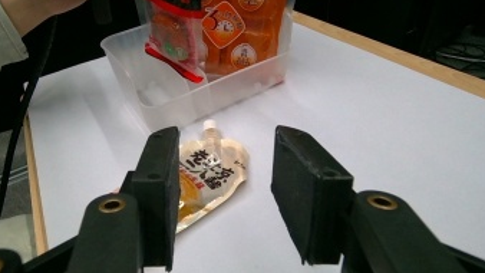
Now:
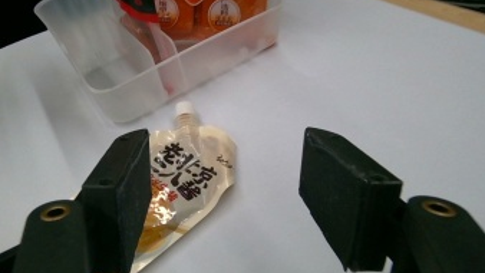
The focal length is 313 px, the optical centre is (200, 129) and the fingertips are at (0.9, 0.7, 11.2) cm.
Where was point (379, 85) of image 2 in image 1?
[362, 118]
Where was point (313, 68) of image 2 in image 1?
[312, 101]
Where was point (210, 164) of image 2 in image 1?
[229, 166]
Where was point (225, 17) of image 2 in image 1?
[245, 59]
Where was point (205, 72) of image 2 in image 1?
[227, 99]
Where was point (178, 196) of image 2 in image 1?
[205, 185]
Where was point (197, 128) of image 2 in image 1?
[219, 140]
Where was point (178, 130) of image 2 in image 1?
[205, 140]
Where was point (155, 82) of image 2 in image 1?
[188, 104]
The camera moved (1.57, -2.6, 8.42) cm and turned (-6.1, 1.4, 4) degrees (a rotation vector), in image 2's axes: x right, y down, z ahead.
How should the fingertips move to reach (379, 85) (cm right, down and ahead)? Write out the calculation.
Same point in image 1: (362, 118)
Lens distortion: small
Corrected for the turn = (362, 118) rotated by (6.1, -1.4, -4) degrees = (352, 74)
Parallax in x = 352 - 379 = -27 px
Pixels from centre = 352 - 200 = 152 px
Depth = (focal length * move right - pixels from centre * move ahead) / parallax = (313 * 1.57 - 152 * 8.42) / (-27) = (491.41 - 1279.84) / (-27) = -788.43 / (-27) = 29.2 cm
Right of the camera: about 16.9 cm
Down from the camera: about -4.1 cm
From the fingertips = (right, down, depth) - fingertips = (16.9, -4.1, 29.2) - (0.9, 0.7, 11.2) = (16.0, -4.8, 18.0) cm
Is that point where the fingertips would close? no
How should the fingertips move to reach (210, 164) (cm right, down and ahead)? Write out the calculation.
Same point in image 1: (229, 166)
Lens distortion: small
Corrected for the turn = (229, 166) rotated by (6.1, -1.4, -4) degrees = (222, 131)
Parallax in y = 131 - 164 = -33 px
Pixels from centre = 131 - 129 = 2 px
Depth = (focal length * move down - pixels from centre * move ahead) / parallax = (313 * (-2.6) - 2 * 8.42) / (-33) = (-813.8 - 16.84) / (-33) = -830.64 / (-33) = 25.2 cm
Right of the camera = (x - centre x) * depth / focal length = (210 - 200) * 25.2 / 313 = 0.8 cm
Down from the camera = (y - centre y) * depth / focal length = (164 - 129) * 25.2 / 313 = 2.8 cm
From the fingertips = (right, down, depth) - fingertips = (0.8, 2.8, 25.2) - (0.9, 0.7, 11.2) = (-0.1, 2.1, 14.0) cm
Is that point where the fingertips would close? no
